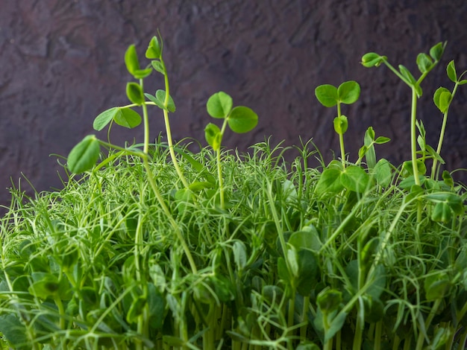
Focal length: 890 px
how far the green leaf @ [306, 272] from the pair of leaves @ [342, 180]
(Unit: mm) Format: JSON
Answer: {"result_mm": 70}
Depth to the tall sprout stem @ [153, 182], please. (Unit: mm) Format: JSON
Answer: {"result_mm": 425}
Less than 700 mm from the camera: is that where the green leaf @ [306, 272] is? Format: JSON
Answer: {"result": true}
I'm trying to figure out if the pea leaf @ [84, 155] or the pair of leaves @ [342, 180] is closer to the camera. Which? Format: JSON
Answer: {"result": "pea leaf"}
Camera distance of the microgreen sprout @ [412, 84], in mm? Format: JSON
Answer: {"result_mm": 456}
Could you estimate how far pixel [136, 273] is from the camera, in mm? Format: JSON
Answer: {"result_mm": 441}
How far is it from the microgreen sprout @ [412, 84] over to the pea leaf @ [84, 155], in mm? Format: JSON
Answer: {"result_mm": 171}
